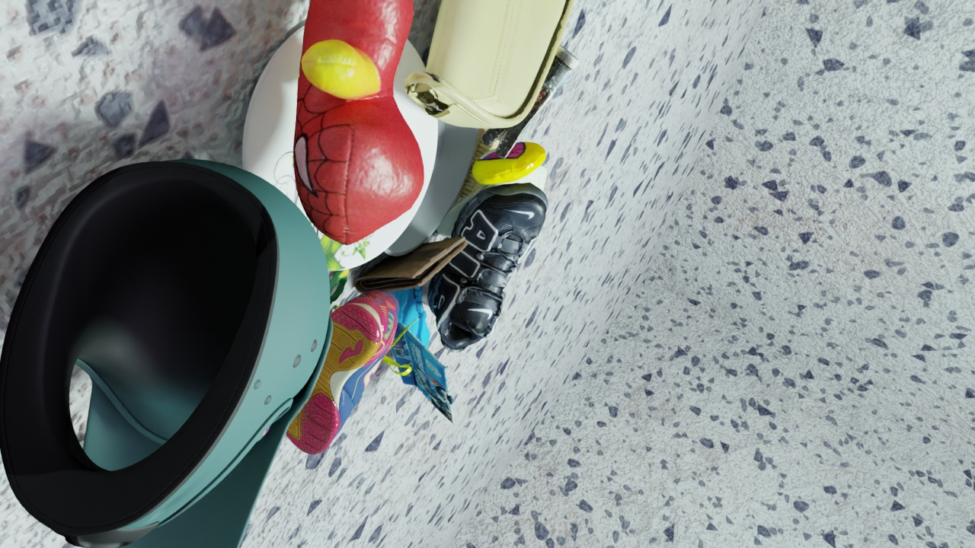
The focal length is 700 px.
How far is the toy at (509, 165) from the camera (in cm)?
85.7
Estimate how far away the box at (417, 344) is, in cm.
98.0
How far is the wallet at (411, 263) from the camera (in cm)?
84.7
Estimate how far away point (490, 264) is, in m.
0.84
